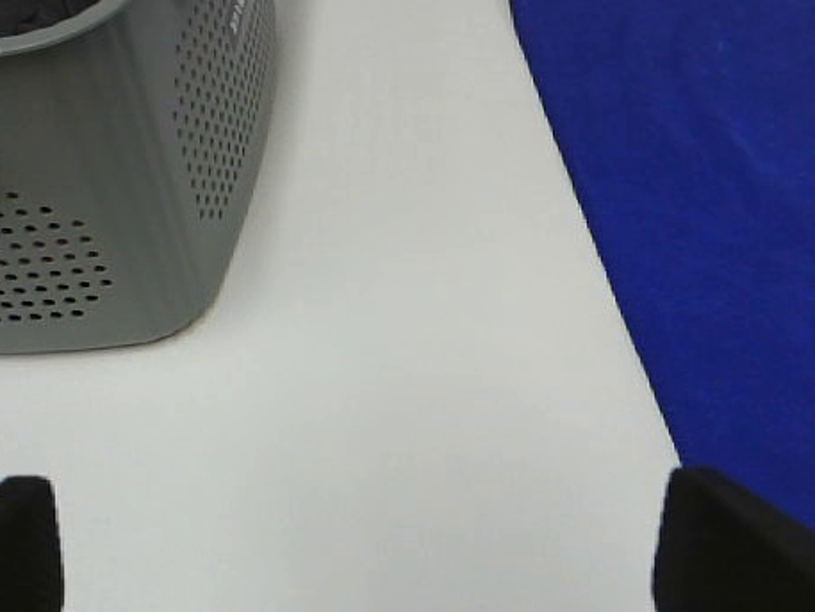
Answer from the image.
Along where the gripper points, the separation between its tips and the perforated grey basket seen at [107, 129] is 25.5 centimetres.
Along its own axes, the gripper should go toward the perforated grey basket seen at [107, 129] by 9.6 centimetres to the left and 1.2 centimetres up.
